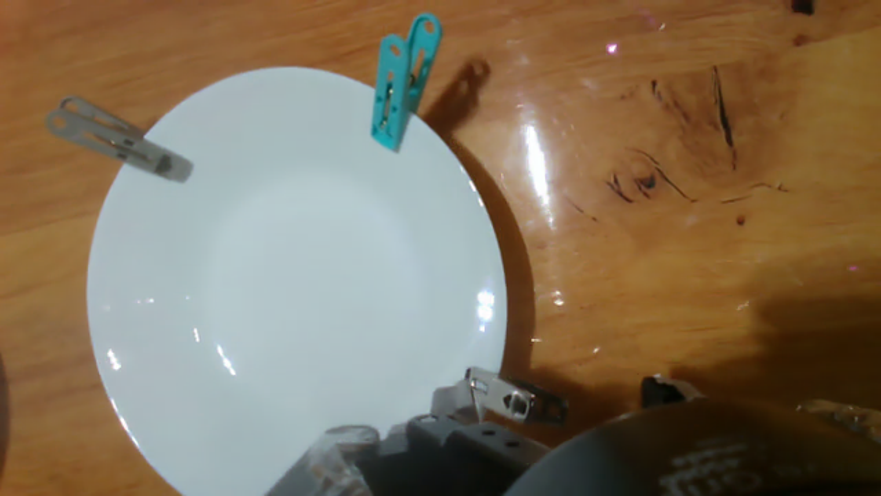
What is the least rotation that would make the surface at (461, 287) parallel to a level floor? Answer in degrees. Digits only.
34
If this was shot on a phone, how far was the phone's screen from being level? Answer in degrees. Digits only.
16
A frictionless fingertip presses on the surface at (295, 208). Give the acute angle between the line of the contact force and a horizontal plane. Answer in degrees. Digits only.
84
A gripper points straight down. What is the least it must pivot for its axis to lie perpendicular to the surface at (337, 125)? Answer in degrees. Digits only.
32
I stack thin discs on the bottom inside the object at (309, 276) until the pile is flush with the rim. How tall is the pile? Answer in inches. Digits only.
1
